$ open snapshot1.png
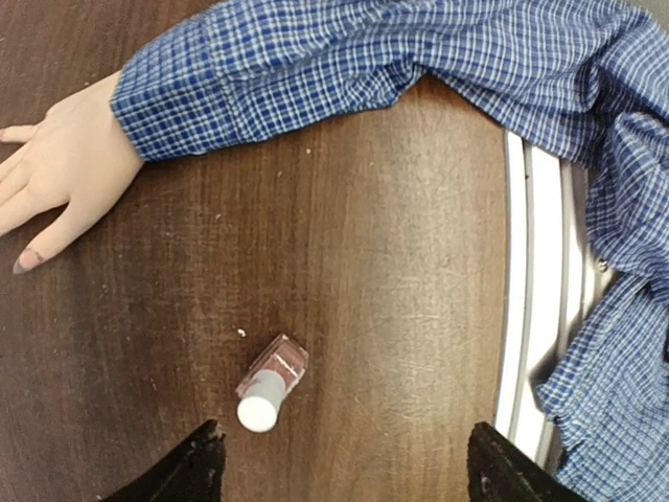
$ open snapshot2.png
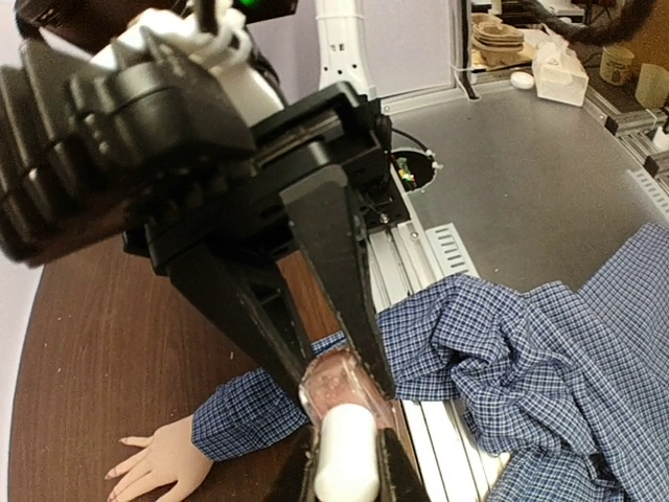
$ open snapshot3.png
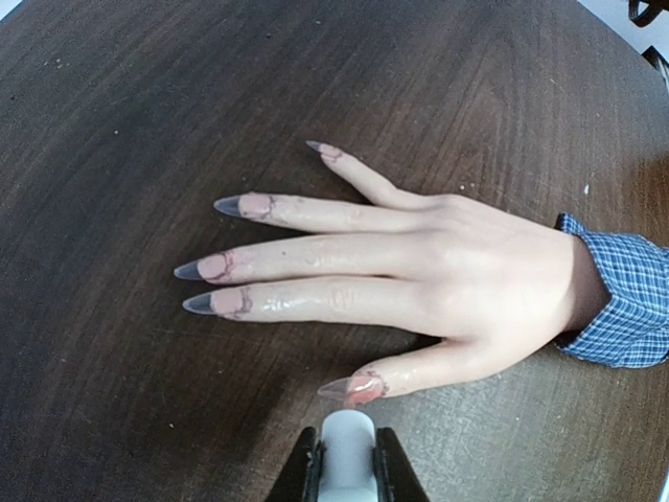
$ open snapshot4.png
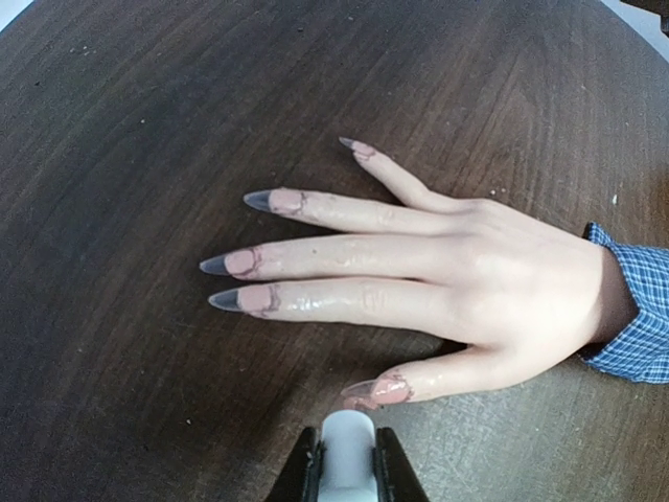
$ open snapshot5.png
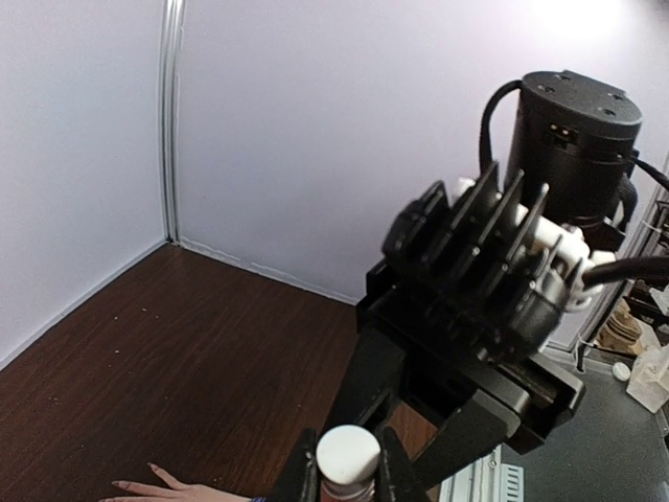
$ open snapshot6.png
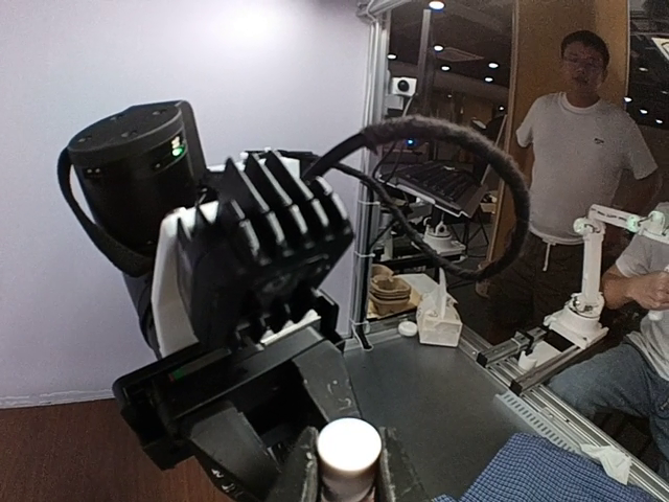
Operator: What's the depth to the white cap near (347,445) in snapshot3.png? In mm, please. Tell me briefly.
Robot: 80mm, roughly.
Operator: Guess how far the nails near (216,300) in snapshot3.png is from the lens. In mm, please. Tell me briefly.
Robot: About 112mm from the camera.
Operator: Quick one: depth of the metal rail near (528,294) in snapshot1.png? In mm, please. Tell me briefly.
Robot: Approximately 198mm.
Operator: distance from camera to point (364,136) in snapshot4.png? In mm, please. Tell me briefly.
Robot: 176mm, roughly.
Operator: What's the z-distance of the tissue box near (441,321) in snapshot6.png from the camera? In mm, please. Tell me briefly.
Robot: 793mm, roughly.
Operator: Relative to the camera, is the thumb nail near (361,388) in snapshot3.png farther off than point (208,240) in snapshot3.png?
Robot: No.
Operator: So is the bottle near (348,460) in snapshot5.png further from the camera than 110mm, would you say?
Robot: No.
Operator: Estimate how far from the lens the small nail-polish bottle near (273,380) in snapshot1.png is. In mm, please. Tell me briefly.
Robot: Close to 143mm.
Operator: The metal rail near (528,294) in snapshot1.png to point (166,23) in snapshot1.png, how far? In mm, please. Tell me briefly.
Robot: 294mm or so.
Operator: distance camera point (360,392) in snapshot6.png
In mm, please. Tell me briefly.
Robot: 664mm or so.
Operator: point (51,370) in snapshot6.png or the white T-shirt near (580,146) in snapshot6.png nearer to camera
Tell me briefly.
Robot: That's point (51,370) in snapshot6.png.
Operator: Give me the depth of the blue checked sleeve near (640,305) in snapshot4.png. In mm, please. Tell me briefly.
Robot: About 115mm.
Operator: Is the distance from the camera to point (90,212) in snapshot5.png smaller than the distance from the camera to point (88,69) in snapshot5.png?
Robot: No.
